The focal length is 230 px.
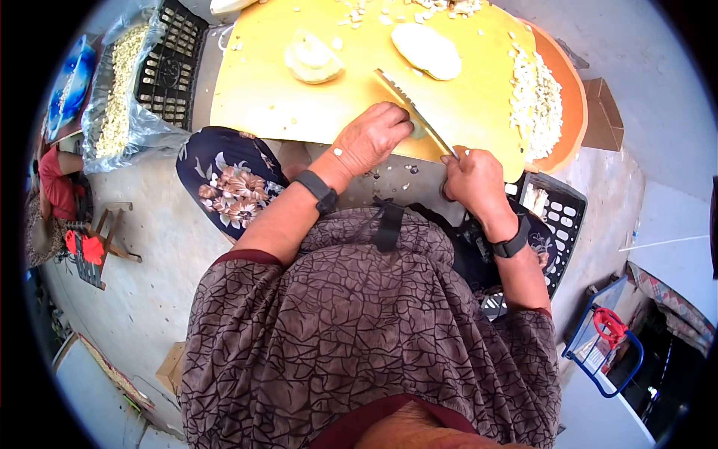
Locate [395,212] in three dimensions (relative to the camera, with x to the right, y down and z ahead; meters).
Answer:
(0.030, -0.028, 0.393)

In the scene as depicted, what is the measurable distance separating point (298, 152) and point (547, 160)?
2.582 ft

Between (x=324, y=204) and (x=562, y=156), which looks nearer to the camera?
(x=324, y=204)

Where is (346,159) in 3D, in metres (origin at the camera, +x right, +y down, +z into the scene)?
(-0.045, -0.097, 0.308)

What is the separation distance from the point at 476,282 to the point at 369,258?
237 mm

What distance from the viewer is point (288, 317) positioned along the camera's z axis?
17.9cm

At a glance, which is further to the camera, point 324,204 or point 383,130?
point 324,204

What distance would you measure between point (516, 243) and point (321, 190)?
261 mm

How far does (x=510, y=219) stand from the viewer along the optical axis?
25.9cm

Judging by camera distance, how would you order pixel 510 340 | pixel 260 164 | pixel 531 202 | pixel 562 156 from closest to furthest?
pixel 510 340
pixel 260 164
pixel 562 156
pixel 531 202

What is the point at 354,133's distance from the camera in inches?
11.61

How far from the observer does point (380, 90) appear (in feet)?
1.045

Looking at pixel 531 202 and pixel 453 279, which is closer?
pixel 453 279

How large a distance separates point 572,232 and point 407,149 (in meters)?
0.702

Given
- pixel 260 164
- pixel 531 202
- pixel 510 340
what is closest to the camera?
pixel 510 340

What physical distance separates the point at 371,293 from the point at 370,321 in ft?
0.115

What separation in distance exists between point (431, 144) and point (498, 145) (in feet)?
0.480

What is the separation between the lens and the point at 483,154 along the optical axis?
0.823 feet

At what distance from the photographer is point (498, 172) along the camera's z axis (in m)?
0.266

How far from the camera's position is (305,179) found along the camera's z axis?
0.292 m

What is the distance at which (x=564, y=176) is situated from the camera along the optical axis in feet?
2.602

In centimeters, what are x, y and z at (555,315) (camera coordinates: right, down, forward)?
(122.9, 59.8, 115.5)

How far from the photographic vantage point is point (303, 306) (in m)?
0.196
